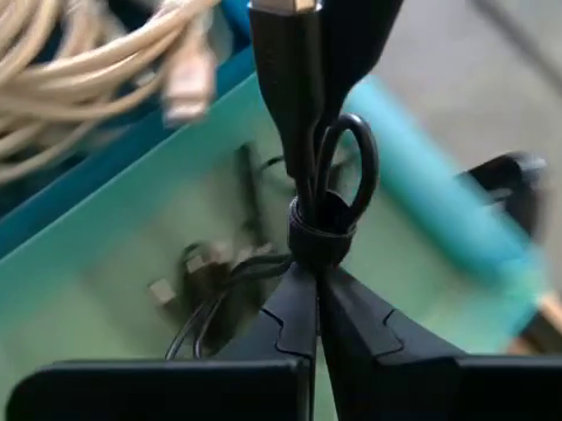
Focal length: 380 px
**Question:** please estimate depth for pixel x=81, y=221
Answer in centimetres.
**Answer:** 22.7 cm

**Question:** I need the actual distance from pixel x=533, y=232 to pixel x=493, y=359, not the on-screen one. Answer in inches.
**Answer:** 9.4 in

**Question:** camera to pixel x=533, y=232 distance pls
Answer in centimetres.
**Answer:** 23.2 cm

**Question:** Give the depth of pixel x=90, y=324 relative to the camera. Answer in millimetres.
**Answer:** 218 mm

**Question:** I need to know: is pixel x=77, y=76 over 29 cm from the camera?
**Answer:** no

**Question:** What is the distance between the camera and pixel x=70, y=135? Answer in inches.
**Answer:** 7.8 in

